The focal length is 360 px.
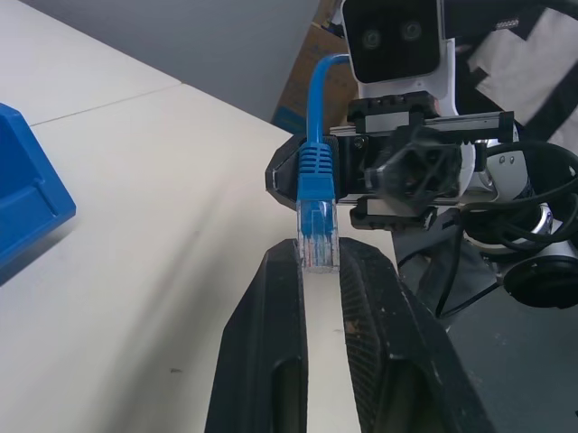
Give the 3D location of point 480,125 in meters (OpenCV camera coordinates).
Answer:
(0.075, -0.036, 0.139)

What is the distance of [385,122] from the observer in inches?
6.60

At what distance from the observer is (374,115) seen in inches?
6.69

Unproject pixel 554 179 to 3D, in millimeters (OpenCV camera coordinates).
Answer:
(201, -29, 267)

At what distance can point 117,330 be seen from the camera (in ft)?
0.65

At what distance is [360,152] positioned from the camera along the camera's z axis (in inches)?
6.64

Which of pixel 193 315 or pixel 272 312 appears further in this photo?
pixel 193 315

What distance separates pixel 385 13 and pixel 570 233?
0.708 ft

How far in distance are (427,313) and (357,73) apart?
143mm

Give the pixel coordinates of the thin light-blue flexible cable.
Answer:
(316, 171)

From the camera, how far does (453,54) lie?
16.8cm

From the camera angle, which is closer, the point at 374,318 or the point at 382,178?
the point at 374,318

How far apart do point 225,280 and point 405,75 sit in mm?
183

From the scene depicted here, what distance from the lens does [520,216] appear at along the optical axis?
28.0cm

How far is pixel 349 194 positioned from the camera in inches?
6.89

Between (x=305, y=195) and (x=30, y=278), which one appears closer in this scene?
(x=305, y=195)

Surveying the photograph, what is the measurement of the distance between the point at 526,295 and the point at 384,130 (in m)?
0.24

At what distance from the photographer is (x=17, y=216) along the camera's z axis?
18.0cm
